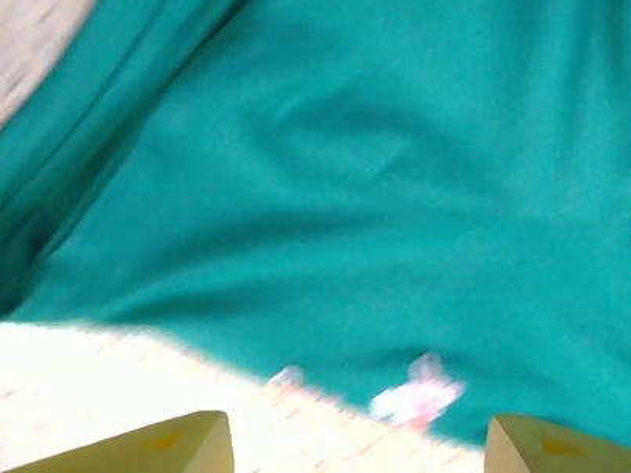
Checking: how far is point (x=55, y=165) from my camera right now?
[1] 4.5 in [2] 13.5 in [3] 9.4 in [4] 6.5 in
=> 4
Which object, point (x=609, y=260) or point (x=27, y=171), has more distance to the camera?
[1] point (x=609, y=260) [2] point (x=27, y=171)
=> 1
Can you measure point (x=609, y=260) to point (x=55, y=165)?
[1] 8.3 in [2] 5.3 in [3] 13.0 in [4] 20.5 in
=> 1
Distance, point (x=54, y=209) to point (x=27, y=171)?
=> 0.5 in
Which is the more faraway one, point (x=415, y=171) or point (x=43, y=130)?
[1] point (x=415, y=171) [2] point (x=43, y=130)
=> 1
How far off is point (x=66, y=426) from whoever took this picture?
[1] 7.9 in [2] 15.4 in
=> 1
